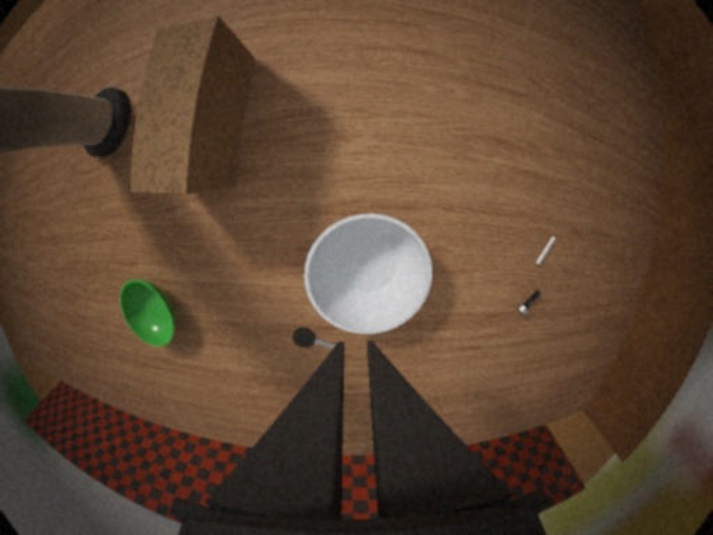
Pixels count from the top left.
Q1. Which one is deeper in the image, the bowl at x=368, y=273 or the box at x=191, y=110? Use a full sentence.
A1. When the box at x=191, y=110 and the bowl at x=368, y=273 are compared by camera distance, the farther is the bowl.

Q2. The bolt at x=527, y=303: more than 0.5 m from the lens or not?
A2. No.

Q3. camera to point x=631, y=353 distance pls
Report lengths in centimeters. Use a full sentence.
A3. Point x=631, y=353 has a depth from the camera of 31.1 cm.

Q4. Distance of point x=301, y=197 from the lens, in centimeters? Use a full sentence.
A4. The range from the camera to point x=301, y=197 is 24.7 cm.

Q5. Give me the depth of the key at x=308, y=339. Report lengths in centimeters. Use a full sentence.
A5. Along the camera's viewing axis, the key at x=308, y=339 is 29.4 cm out.

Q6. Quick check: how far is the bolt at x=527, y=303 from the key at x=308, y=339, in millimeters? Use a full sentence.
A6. The bolt at x=527, y=303 and the key at x=308, y=339 sit about 268 mm from each other.

